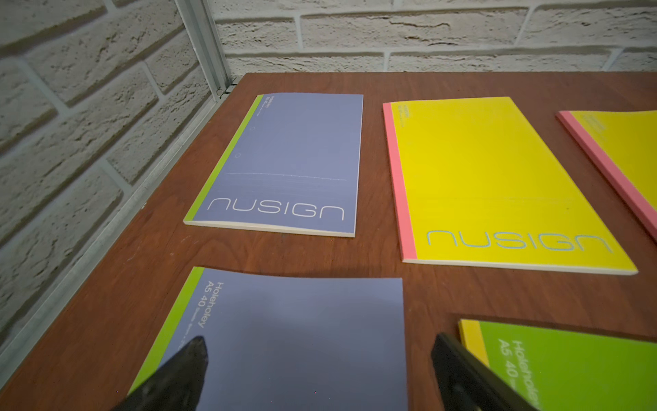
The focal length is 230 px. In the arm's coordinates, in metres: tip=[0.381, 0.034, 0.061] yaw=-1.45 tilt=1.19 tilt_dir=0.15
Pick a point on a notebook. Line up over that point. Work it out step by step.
Notebook: at (302, 338)
Spot straight below the gripper: (331, 363)
Error right in the image ≈ -0.018 m
Error up in the image ≈ 0.012 m
Image right, in the arm's axes = (cos(yaw), sin(yaw)) = (cos(-1.45), sin(-1.45)) = (0.121, -0.993)
Image up, in the arm's axes = (-sin(yaw), cos(yaw)) = (0.993, 0.121)
Move = error right × image right + error up × image up = -0.018 × (0.121, -0.993) + 0.012 × (0.993, 0.121) = (0.010, 0.019) m
Target = tip + move = (0.381, 0.034) + (0.010, 0.019) = (0.391, 0.053) m
Distance to move = √(0.010² + 0.019²) = 0.021 m
Lined up already (within 0.02 m)? 0.021 ≥ 0.02, so no
